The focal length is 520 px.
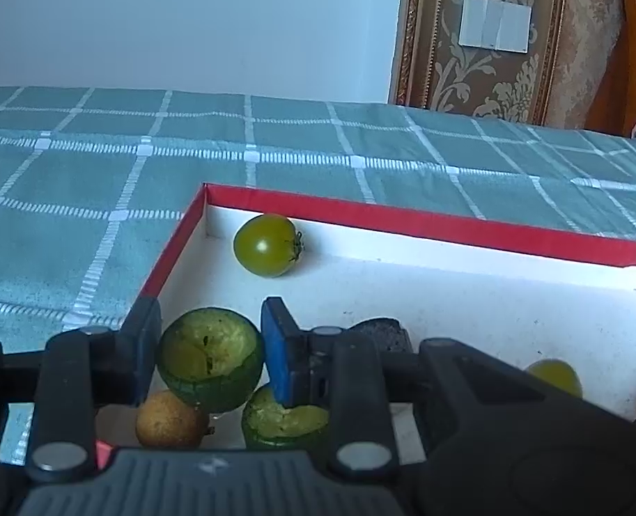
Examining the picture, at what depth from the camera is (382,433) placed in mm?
73

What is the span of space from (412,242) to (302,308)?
0.09 m

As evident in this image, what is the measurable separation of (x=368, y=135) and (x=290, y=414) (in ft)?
1.25

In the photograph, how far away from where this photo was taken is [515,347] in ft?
0.88

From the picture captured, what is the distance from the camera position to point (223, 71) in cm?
75.7

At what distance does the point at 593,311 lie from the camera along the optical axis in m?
0.30

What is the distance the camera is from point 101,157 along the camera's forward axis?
391 mm

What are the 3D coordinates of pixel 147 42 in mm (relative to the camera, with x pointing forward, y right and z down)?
(688, -246, -316)

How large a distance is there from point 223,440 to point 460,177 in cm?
34.1

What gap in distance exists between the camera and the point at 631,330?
11.41 inches

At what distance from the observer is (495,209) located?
41.2cm

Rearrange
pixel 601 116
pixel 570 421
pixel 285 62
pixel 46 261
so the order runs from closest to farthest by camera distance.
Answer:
pixel 570 421, pixel 46 261, pixel 285 62, pixel 601 116

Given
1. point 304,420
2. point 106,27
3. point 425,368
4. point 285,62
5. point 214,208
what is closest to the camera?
point 425,368

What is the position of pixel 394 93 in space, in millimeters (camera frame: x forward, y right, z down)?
(813, 131, -262)

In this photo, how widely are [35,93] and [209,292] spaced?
40.9cm

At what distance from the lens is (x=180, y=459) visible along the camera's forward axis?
63 mm

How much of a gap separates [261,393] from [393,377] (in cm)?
9.7

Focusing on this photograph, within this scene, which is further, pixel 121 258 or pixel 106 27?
pixel 106 27

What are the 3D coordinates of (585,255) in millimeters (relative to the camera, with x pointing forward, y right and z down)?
(318, 182, 5)

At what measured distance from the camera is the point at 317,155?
0.45 meters

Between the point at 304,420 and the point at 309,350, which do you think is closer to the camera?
the point at 309,350

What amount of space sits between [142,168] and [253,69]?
449 millimetres

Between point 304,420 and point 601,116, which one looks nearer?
point 304,420
